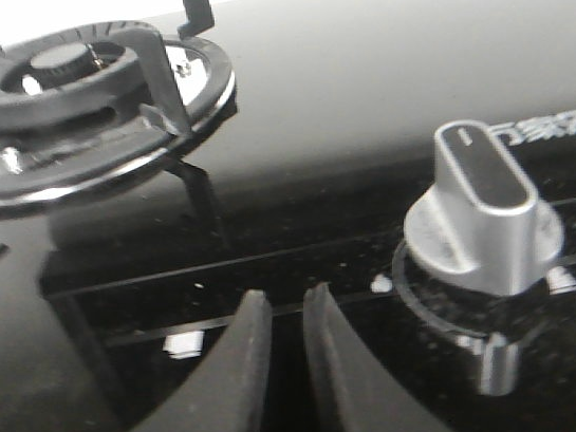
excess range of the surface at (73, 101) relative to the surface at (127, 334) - 11 cm
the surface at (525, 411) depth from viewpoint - 13 cm
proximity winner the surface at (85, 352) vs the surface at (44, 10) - the surface at (85, 352)
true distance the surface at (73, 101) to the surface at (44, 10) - 33 cm
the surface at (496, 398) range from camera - 13 cm
